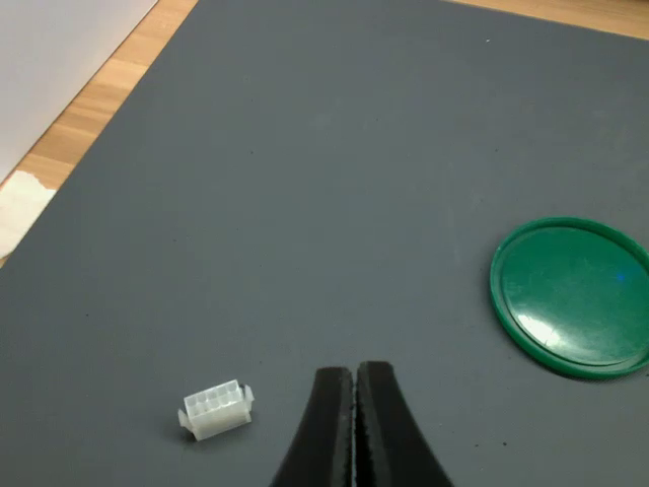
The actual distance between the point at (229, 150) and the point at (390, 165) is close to 9.7 centimeters.
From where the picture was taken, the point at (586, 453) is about 26.4 centimeters away.
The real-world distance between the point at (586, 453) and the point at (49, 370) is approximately 24.3 centimeters.
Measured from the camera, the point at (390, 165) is 36.1 centimeters away.
